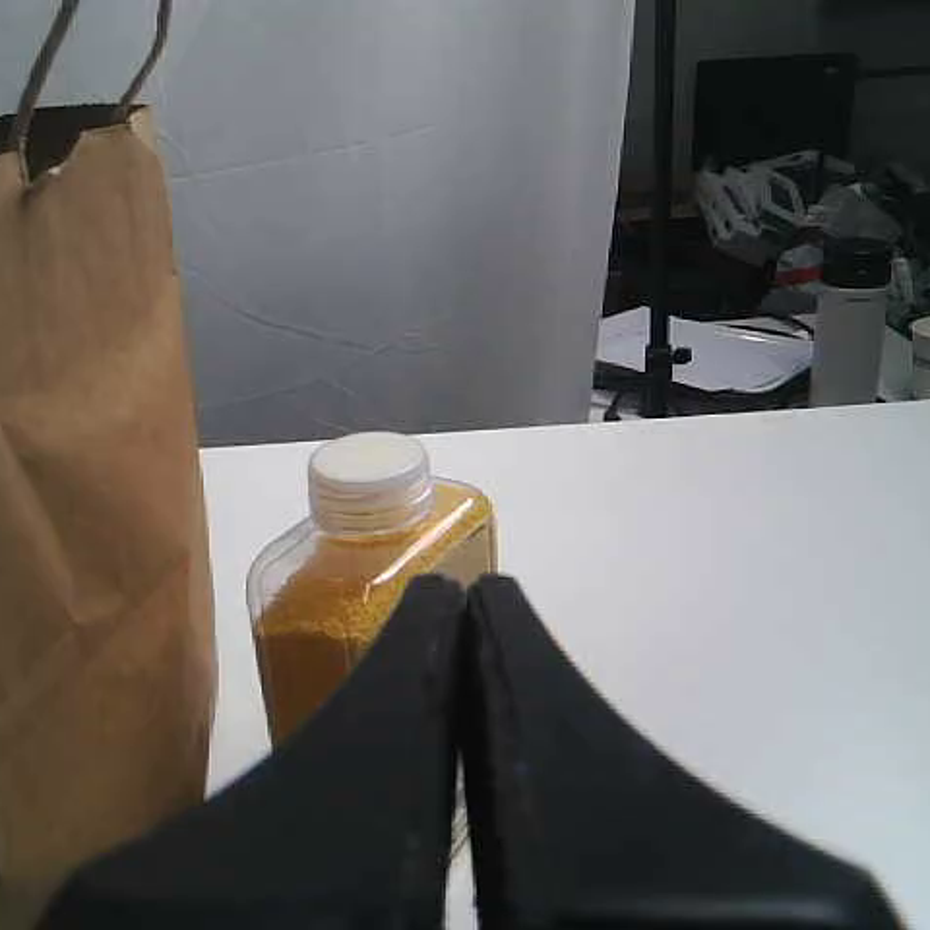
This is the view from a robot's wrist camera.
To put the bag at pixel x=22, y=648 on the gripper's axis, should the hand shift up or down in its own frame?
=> down
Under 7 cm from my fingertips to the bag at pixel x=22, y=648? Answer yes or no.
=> no
